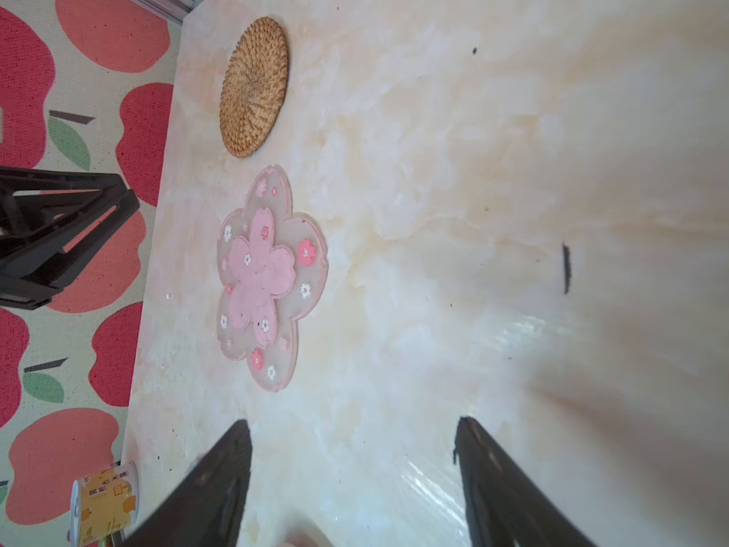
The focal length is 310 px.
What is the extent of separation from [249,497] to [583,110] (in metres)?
0.283

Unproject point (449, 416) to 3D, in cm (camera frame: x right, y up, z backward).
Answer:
(3.5, -5.5, -12.9)

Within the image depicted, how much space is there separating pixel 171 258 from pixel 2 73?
0.297 m

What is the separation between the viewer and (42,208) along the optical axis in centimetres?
16.7

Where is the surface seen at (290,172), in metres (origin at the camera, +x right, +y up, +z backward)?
(-0.053, 0.067, -0.214)

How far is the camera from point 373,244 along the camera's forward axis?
16.1 centimetres

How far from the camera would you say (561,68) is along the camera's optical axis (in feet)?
0.362

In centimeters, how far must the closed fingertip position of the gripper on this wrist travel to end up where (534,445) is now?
6.4

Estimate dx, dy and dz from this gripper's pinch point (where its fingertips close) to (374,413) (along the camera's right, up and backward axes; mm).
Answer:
(9, -16, -59)

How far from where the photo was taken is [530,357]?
4.38 inches

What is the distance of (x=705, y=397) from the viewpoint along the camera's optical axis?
0.085m

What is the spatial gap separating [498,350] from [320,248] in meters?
0.109

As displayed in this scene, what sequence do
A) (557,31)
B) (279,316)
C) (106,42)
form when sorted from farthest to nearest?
(106,42), (279,316), (557,31)

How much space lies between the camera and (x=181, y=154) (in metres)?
0.384

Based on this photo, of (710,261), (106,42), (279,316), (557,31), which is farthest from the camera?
(106,42)

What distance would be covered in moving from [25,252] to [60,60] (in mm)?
399

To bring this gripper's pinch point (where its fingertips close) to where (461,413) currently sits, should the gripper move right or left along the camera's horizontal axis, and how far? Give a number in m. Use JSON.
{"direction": "right", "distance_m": 0.043}

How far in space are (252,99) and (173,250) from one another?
0.721 ft

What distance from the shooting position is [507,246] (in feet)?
0.388

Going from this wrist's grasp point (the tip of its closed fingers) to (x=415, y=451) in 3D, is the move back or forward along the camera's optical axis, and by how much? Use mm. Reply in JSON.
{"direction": "forward", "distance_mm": 43}

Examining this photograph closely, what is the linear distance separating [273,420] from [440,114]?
201 millimetres

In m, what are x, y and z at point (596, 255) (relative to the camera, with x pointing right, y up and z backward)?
(0.073, 0.006, -0.101)

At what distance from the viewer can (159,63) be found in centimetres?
45.0

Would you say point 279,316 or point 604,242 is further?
point 279,316

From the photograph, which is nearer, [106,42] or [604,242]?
[604,242]

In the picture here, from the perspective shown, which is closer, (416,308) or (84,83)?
(416,308)

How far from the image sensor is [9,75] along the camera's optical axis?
1.165 ft
